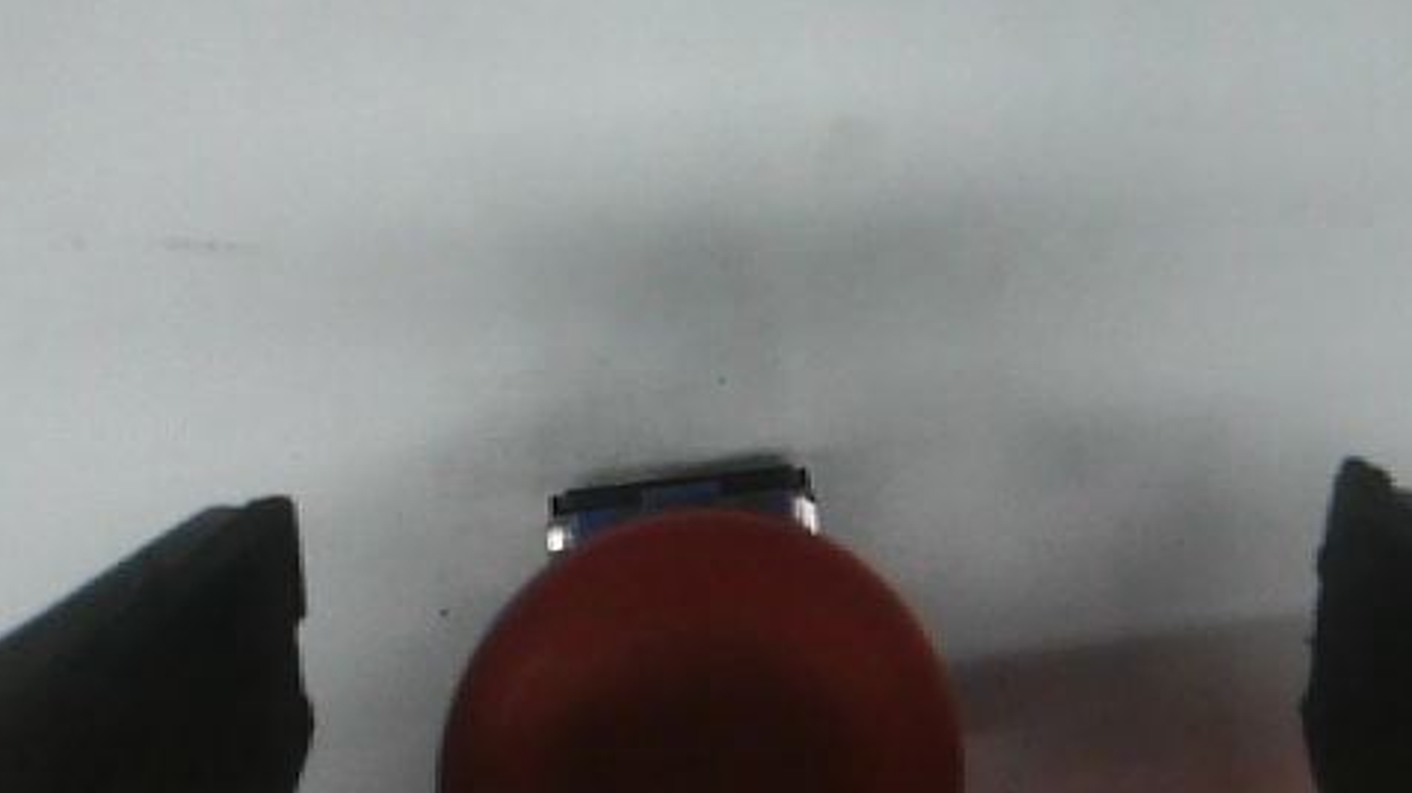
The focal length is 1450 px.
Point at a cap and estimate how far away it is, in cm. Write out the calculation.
Location: (703, 770)
Opposite edges: (439, 748), (963, 748)
Size in the image = 963 - 439 = 524 px
True size ≈ 4.2 cm
Distance = focal length × true size / size in the image = 1450 × 4.2 / 524 = 11.6 cm
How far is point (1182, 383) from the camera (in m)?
0.193
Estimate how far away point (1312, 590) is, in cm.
19.1
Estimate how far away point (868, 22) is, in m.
0.195
